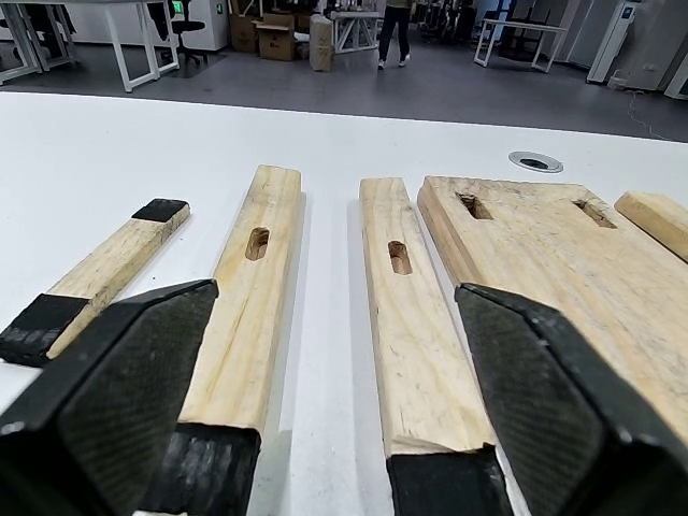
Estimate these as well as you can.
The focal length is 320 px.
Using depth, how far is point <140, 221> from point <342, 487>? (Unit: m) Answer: 0.188 meters
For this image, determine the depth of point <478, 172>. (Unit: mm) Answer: 348 millimeters
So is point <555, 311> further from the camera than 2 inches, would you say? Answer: yes
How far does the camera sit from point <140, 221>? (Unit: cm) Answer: 20.3 centimeters
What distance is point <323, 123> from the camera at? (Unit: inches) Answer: 16.7 inches
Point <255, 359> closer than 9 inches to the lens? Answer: yes
